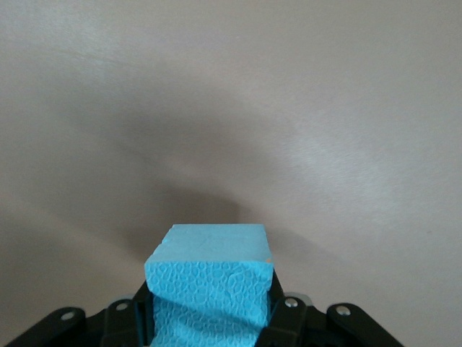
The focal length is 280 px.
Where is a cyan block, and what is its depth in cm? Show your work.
Location: (209, 271)
Endpoints: (148, 285), (270, 285)
Apparent span = 270 - 148 = 122 px
True span ~ 5.5 cm
Depth = focal length * true span / apparent span = 280 * 5.5 / 122 = 12.6 cm
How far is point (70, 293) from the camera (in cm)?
23.5
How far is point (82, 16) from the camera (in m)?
0.21
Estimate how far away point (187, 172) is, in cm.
21.5
